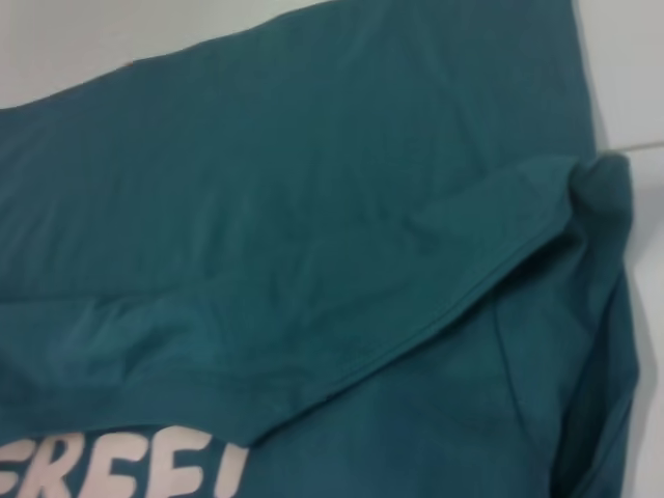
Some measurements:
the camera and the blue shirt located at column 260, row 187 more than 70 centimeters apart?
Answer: no
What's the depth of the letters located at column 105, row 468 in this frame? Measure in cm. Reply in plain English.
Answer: The letters located at column 105, row 468 has a depth from the camera of 32.4 centimeters.
